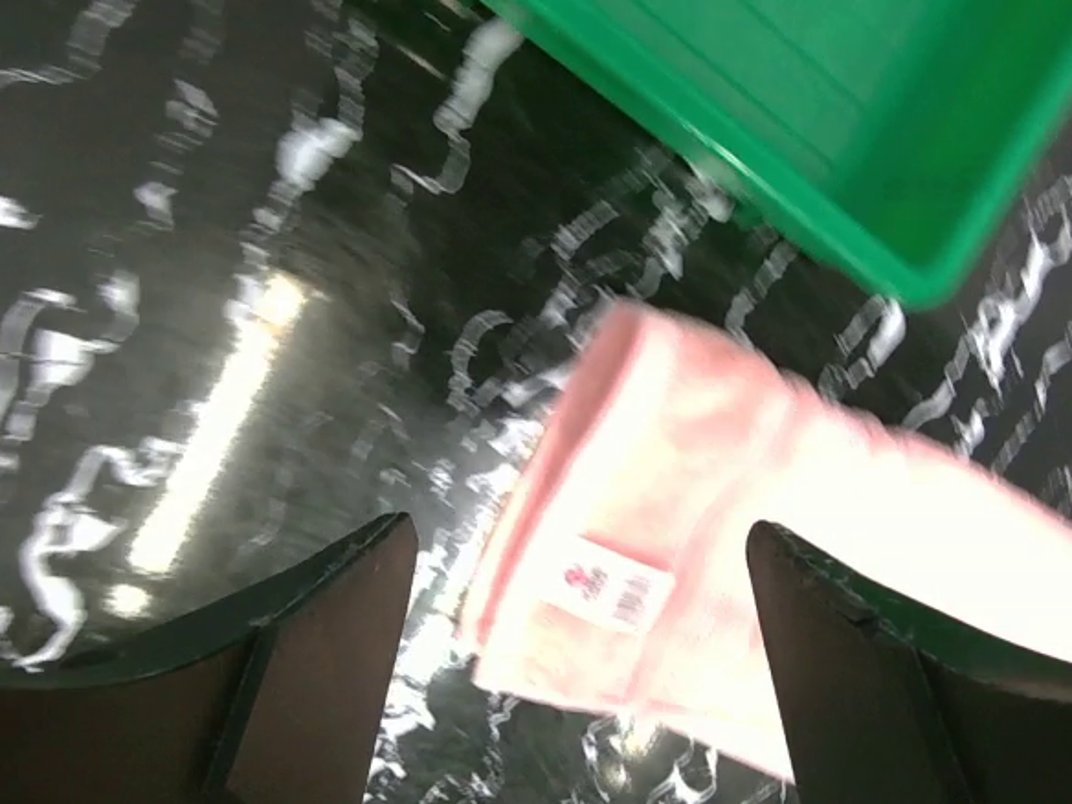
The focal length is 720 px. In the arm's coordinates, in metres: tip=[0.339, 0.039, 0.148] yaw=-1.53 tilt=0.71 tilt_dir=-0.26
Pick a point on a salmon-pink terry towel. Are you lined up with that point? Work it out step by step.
Salmon-pink terry towel: pixel (610, 604)
Spot straight below the gripper: (497, 428)
Gap right in the picture ≈ 0.043 m
Gap up in the picture ≈ -0.072 m
Picture right, in the arm's axes = (cos(yaw), sin(yaw)) = (cos(-1.53), sin(-1.53)) = (0.041, -0.999)
Picture up, in the arm's axes = (-sin(yaw), cos(yaw)) = (0.999, 0.041)
Move = gap right * picture right + gap up * picture up = 0.043 * (0.041, -0.999) + (-0.072) * (0.999, 0.041) = (-0.070, -0.046) m
New position = tip + move = (0.339, 0.039) + (-0.070, -0.046) = (0.269, -0.007) m
Distance to move = sqrt((-0.070)^2 + (-0.046)^2) = 0.084 m
Lined up (within 0.02 m)? 0.084 >= 0.02, so no
